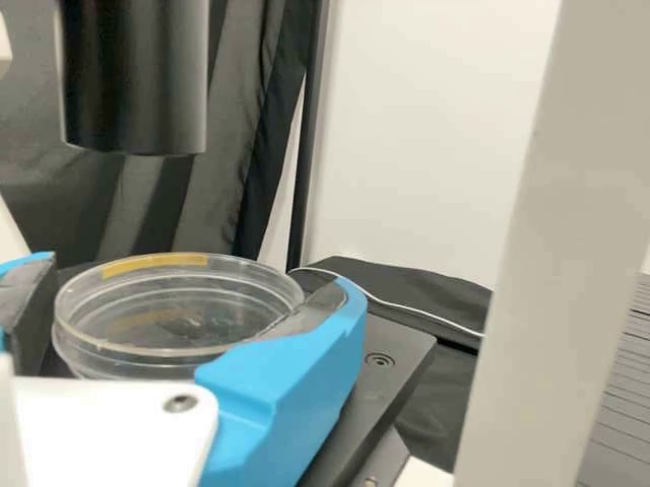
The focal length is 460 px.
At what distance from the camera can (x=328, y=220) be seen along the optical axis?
1098 mm

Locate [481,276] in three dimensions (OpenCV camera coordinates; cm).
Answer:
(32.4, 6.9, 94.5)

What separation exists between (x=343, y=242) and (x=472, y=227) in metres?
0.30

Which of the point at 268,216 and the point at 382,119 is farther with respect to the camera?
the point at 268,216

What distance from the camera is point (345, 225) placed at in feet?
3.54

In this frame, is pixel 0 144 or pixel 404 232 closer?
pixel 0 144

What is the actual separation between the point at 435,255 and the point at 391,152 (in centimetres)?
23.9

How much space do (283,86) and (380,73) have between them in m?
0.26

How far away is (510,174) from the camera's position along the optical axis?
33.96 inches

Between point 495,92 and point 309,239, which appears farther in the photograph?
point 309,239

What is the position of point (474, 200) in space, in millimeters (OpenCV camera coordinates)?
(299, -85, 913)

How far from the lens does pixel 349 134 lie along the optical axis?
39.80 inches

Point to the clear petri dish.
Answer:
(173, 304)

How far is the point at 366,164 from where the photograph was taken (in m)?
1.01

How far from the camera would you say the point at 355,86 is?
3.194 ft

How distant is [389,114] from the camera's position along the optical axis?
37.53 inches

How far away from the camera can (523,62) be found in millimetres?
797

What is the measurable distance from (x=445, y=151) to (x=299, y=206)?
374 mm
